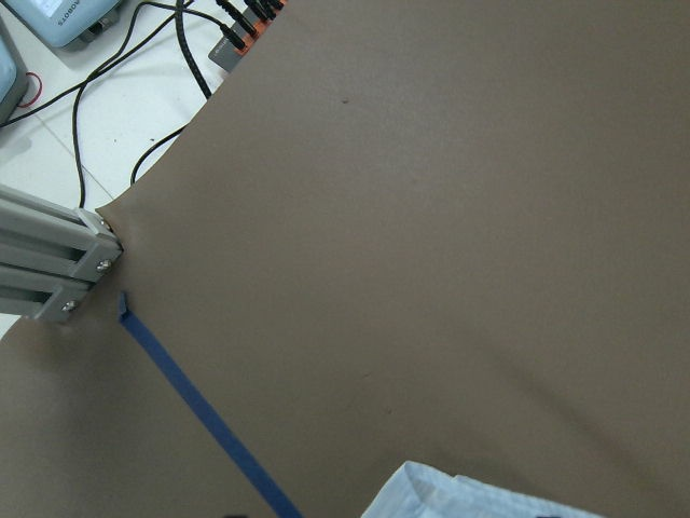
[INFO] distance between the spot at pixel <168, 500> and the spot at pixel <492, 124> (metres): 0.27
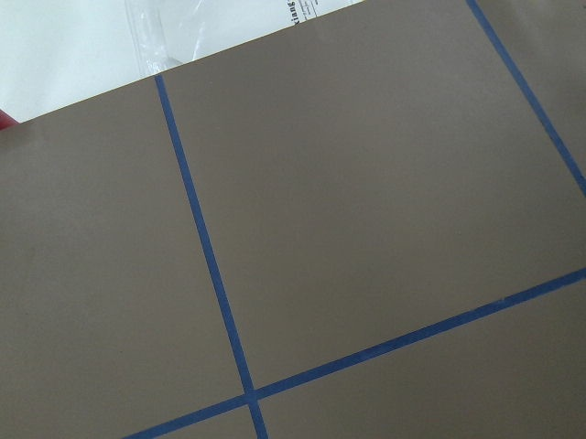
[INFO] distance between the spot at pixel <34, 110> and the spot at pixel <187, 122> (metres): 0.31
